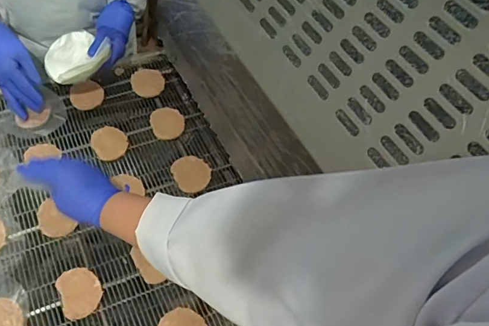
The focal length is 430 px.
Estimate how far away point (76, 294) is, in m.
0.607
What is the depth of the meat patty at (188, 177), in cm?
73.6
